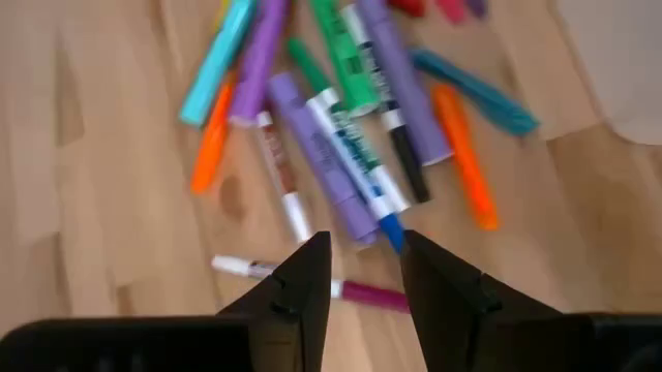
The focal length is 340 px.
(1) is the robot's hand on the left or right of the purple marker near column 286, row 98 in this shot?
A) left B) right
Solution: B
(2) To widen the gap from the purple marker near column 286, row 98, which vertical direction should the gripper move in the picture?
A) up B) down
Solution: B
(3) Is the light green marker near column 362, row 98 located at a straight-line distance greater than 6cm from the gripper's fingertips?
A) No B) Yes
Solution: B
